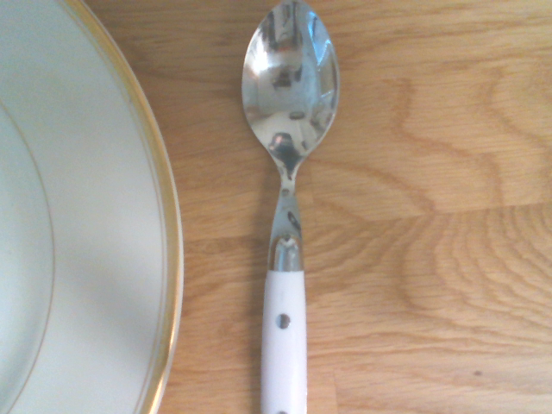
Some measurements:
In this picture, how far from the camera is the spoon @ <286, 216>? 7 in.
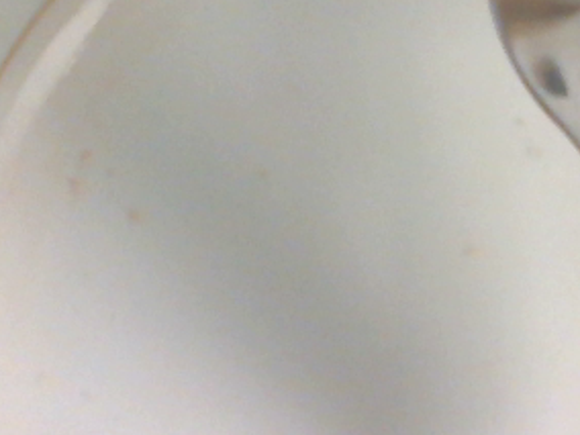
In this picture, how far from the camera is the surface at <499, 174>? 8 in.
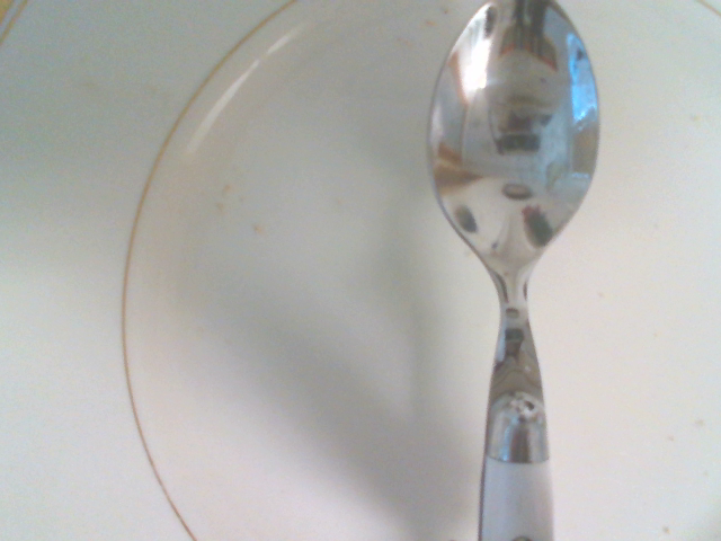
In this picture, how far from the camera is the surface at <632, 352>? 7 in.
